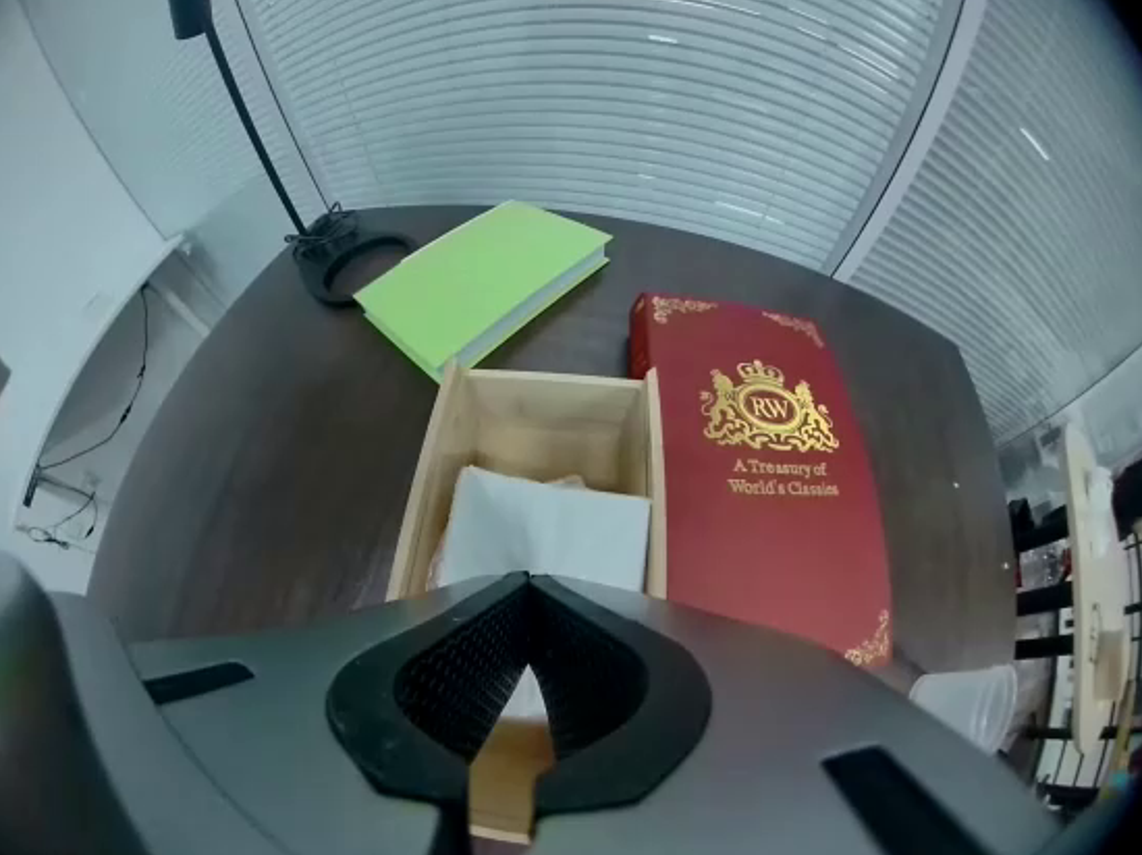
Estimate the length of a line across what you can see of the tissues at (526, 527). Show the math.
Physical span ≈ 8.4 cm
Edge pixels: (450, 526), (647, 531)
Span in the image = √((647 − 450)² + (531 − 526)²) = 197 px
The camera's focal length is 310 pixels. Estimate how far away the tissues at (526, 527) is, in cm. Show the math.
Distance from the camera = focal length × physical span ÷ span in the image = 310 × 8.4 ÷ 197 = 13.2 cm
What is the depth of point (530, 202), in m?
0.474
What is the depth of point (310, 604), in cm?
17.7
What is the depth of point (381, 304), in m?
0.269
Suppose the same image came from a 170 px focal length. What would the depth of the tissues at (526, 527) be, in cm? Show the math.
Distance from the camera = focal length × physical span ÷ span in the image = 170 × 8.4 ÷ 197 = 7.2 cm
